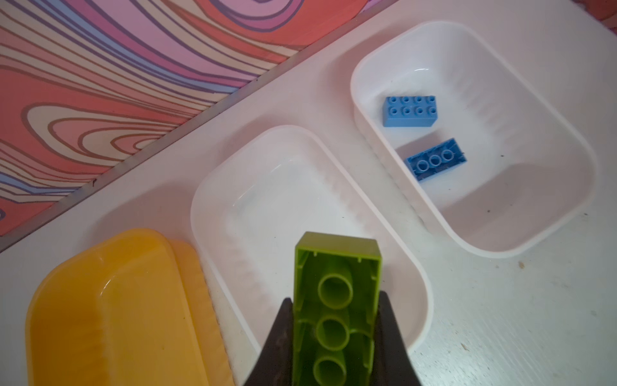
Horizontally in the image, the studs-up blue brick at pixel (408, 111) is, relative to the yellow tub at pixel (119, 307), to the right.
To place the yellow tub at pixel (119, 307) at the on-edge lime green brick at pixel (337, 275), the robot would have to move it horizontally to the right in the image.
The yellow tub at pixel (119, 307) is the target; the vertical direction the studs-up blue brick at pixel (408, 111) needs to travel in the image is down.
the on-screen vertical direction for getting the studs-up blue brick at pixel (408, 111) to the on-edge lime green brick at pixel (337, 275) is down
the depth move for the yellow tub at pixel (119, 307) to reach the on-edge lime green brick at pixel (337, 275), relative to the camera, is closer
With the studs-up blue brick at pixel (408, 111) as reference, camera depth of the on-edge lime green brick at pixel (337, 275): closer.
